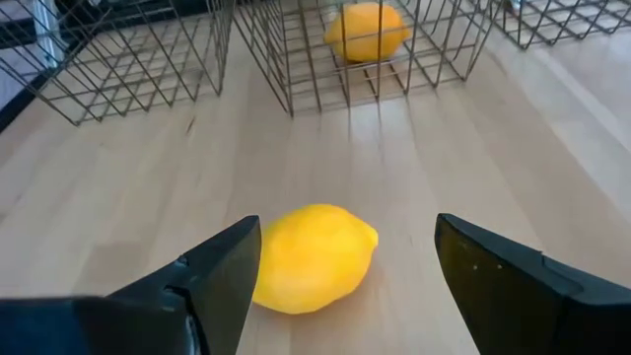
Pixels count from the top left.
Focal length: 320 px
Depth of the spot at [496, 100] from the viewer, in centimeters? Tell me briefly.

The distance from the camera to the spot at [496, 100] is 25.8 cm.

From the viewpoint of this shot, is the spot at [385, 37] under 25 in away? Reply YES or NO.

YES

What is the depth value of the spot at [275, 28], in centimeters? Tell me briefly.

From the lens, the spot at [275, 28] is about 41.5 cm away.

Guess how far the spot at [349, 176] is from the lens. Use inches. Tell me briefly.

The z-distance from the camera to the spot at [349, 176] is 9.0 in.

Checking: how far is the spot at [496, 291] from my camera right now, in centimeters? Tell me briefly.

Along the camera's viewing axis, the spot at [496, 291] is 7.4 cm out.

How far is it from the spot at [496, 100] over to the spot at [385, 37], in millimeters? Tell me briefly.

Taking depth into account, the spot at [496, 100] and the spot at [385, 37] are 112 mm apart.

